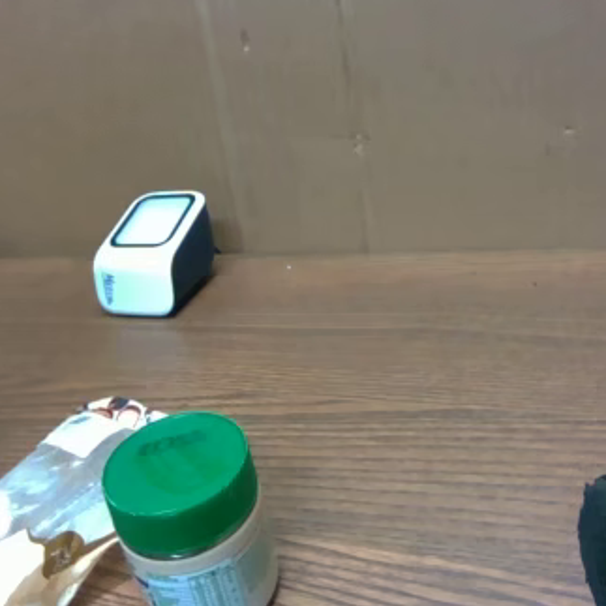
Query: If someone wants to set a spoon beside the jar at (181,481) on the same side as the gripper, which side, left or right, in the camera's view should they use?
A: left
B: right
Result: B
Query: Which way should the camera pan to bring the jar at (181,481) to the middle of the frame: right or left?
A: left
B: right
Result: A
